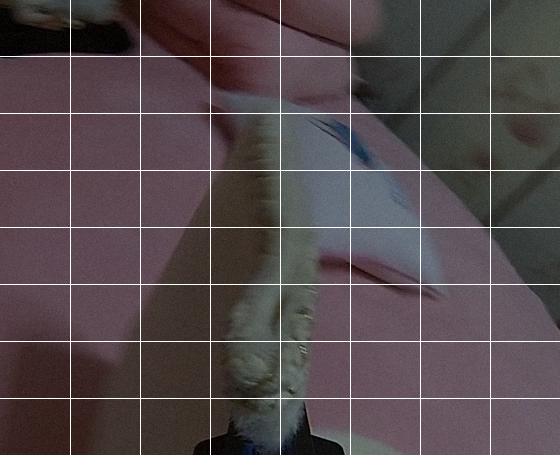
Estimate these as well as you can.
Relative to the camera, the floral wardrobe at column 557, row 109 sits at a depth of 147 cm.
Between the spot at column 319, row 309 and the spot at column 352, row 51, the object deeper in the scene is the spot at column 352, row 51.
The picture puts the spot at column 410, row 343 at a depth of 59 cm.
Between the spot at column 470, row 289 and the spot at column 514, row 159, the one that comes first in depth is the spot at column 470, row 289.
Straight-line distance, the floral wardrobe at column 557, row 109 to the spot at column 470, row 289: 123 cm.
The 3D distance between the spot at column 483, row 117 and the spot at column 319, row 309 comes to 163 cm.
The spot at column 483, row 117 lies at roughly 170 cm from the camera.
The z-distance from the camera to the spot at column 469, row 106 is 173 cm.
